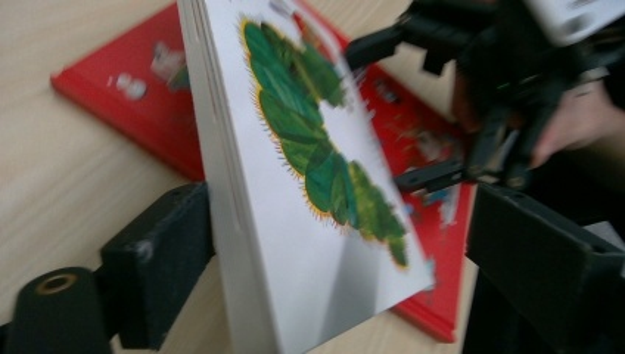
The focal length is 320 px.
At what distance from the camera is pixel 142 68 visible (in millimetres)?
164

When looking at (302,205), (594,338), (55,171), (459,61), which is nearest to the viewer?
(594,338)

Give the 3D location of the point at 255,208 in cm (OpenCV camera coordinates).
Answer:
(-1.7, 0.9, 9.6)

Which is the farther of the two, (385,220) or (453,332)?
(453,332)

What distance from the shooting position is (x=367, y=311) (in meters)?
0.115

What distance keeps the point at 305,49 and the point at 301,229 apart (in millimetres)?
118

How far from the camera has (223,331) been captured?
142 millimetres

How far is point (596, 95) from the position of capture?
0.221 m

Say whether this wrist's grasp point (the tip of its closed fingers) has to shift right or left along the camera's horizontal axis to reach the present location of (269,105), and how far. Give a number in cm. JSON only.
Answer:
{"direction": "left", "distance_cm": 2.7}

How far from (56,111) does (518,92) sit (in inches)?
9.71

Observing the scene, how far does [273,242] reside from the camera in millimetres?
95

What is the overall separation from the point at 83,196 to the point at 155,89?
62mm

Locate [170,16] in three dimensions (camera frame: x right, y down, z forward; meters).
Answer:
(-0.083, -0.094, 0.186)

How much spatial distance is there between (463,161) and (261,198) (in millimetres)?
145

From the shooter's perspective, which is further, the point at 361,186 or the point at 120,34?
the point at 120,34

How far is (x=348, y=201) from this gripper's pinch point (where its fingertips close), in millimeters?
28

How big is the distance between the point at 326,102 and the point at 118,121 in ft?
0.331

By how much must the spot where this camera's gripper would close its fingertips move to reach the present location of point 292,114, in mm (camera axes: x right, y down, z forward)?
(-18, -34, 23)

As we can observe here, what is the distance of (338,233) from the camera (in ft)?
0.400

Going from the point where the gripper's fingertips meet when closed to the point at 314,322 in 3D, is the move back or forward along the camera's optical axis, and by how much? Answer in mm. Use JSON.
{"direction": "back", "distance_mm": 21}

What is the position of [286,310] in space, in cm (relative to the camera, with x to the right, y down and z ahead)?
(-0.7, 3.6, 8.7)

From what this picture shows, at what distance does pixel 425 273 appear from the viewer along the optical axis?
0.558ft

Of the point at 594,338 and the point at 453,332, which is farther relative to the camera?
the point at 453,332

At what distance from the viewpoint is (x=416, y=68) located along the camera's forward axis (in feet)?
1.004

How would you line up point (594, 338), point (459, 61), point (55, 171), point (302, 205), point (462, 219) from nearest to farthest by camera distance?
point (594, 338) < point (302, 205) < point (55, 171) < point (459, 61) < point (462, 219)

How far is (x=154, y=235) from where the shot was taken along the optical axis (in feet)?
0.209

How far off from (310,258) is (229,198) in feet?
0.113
